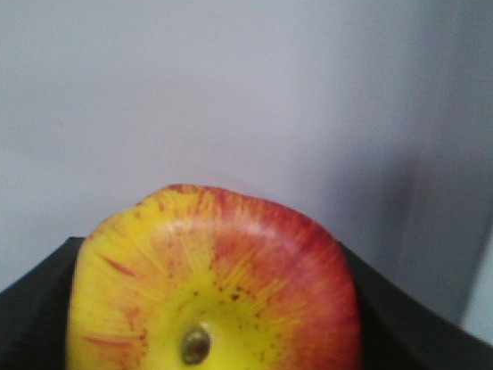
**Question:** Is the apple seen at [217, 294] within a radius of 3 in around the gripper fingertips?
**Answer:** yes

